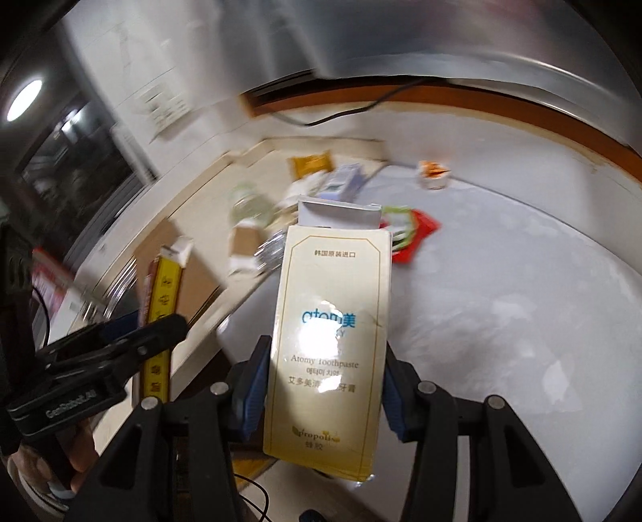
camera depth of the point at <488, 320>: 7 inches
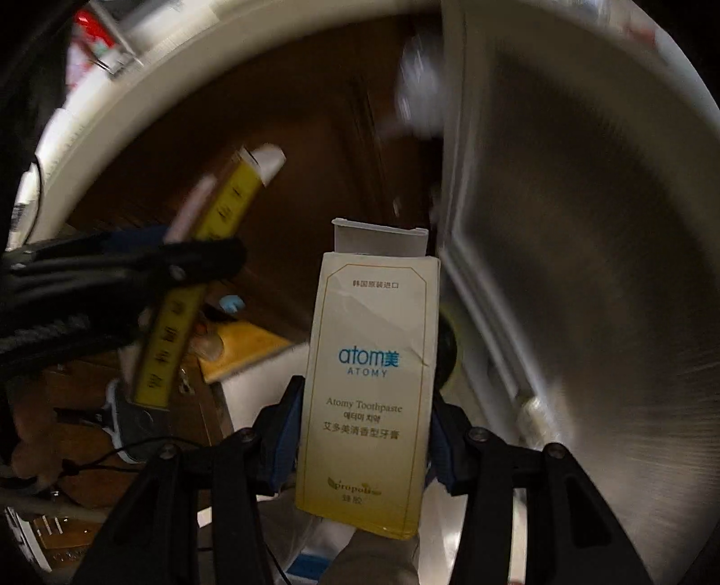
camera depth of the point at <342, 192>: 12 inches
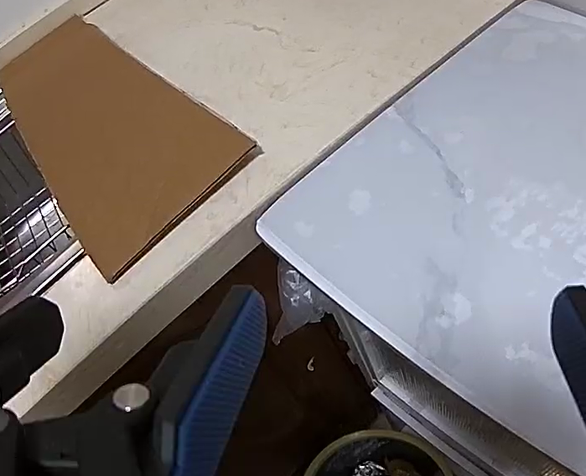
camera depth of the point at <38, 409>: 13 inches
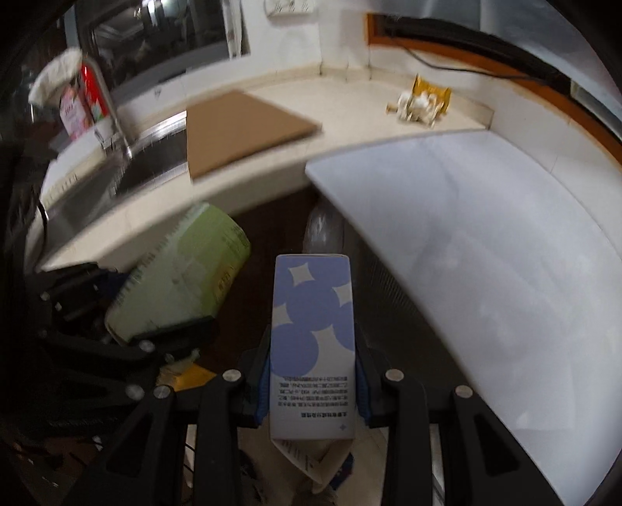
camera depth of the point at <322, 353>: 3 inches
